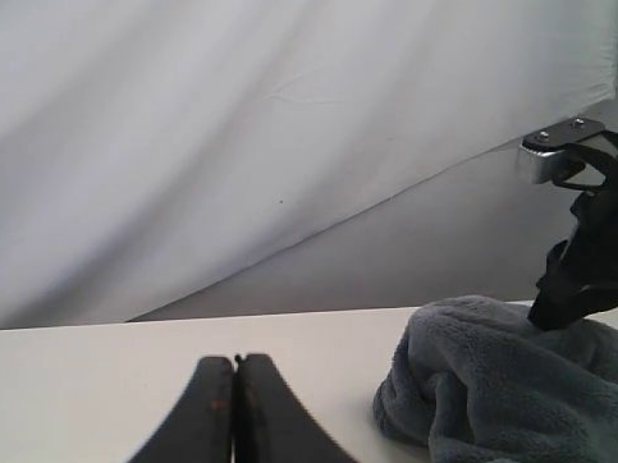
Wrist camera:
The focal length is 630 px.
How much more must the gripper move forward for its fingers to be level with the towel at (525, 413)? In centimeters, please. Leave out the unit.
16.0
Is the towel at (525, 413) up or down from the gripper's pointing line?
down
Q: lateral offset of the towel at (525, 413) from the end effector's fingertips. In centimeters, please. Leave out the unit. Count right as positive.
+14.1
